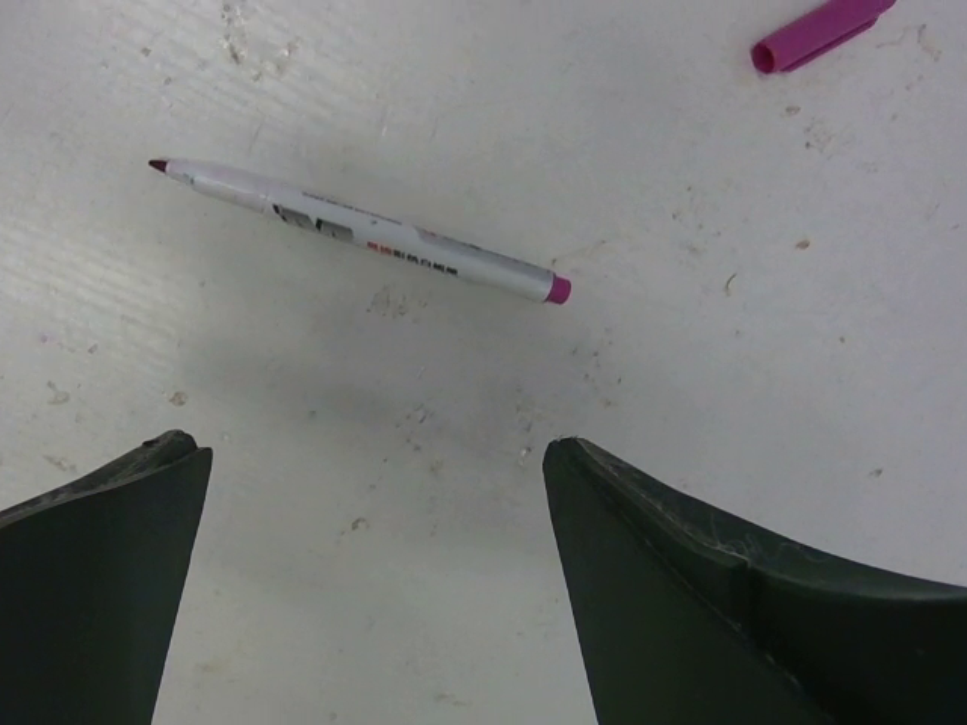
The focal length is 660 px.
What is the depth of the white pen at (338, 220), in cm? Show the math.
Real span ≈ 13.3 cm
Endpoints: (154, 160), (567, 295)
Span in the image = √((567 − 154)² + (295 − 160)²) = 435 px
Depth = focal length × real span ÷ span in the image = 660 × 13.3 ÷ 435 = 20.2 cm
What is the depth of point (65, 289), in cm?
19.8
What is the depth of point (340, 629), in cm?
25.0
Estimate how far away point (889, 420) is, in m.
0.26
